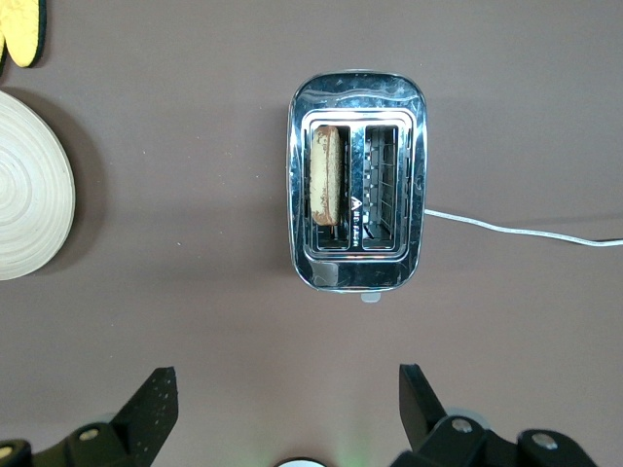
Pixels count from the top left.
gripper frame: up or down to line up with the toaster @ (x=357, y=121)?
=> It's up in the gripper's frame.
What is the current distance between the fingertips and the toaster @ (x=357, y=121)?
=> It measures 0.307m.
